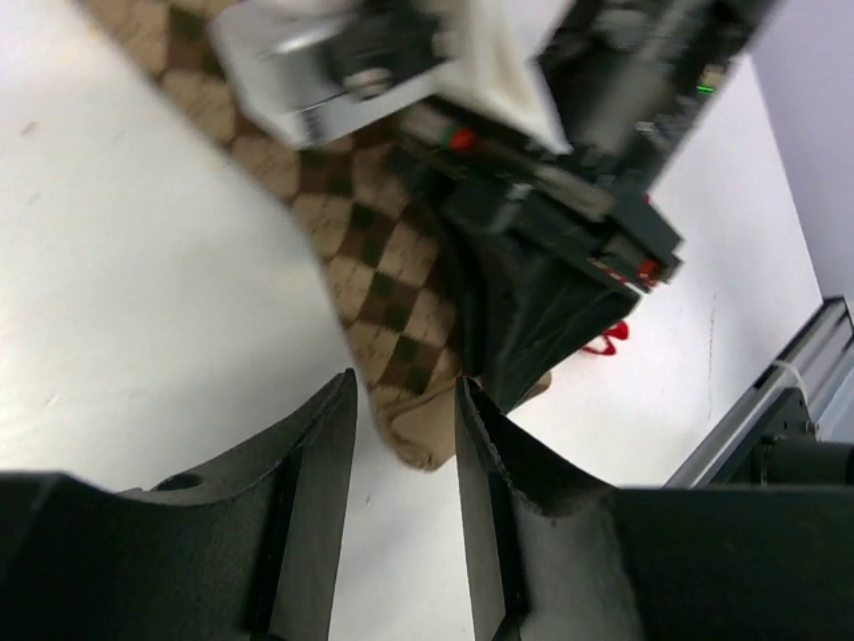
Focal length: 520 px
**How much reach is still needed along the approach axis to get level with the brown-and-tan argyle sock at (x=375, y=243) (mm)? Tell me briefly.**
Estimated 87 millimeters.

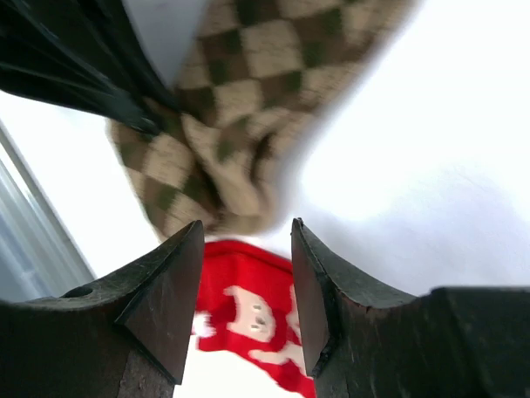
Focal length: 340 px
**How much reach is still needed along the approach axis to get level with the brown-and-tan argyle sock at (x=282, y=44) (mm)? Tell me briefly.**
Estimated 71 millimeters.

